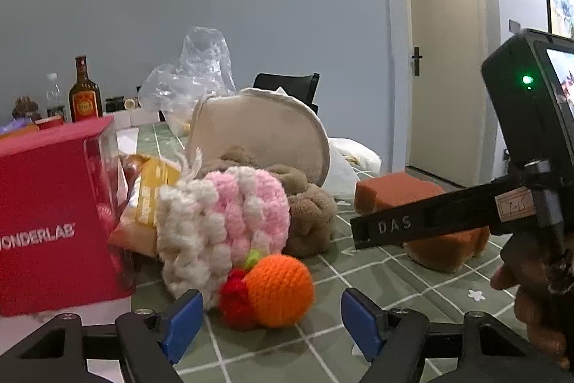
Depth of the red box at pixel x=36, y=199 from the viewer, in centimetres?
18.0 centimetres
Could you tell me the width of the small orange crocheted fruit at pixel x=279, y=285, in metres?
0.036 metres
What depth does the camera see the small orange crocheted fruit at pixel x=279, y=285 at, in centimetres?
18.2 centimetres
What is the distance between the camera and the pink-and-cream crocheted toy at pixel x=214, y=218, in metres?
0.203 metres
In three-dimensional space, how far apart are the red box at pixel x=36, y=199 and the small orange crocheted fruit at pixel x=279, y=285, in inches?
6.2 inches
